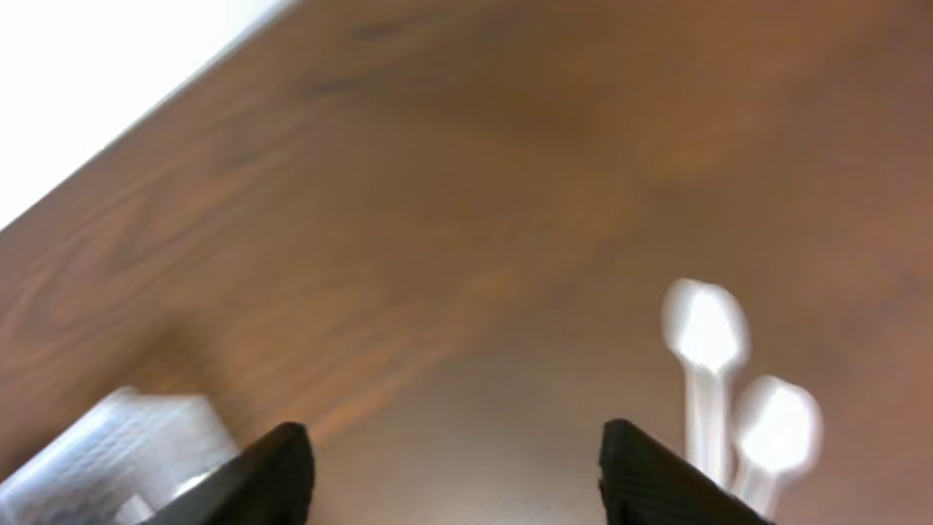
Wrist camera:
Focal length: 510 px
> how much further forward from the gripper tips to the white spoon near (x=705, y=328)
25.5 centimetres along the approach axis.
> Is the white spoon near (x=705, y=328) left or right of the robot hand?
The answer is right.
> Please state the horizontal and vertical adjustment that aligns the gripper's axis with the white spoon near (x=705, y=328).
The gripper should go 19.2 centimetres to the right and 11.9 centimetres down.
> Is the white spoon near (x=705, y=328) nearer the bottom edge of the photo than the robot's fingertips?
No.
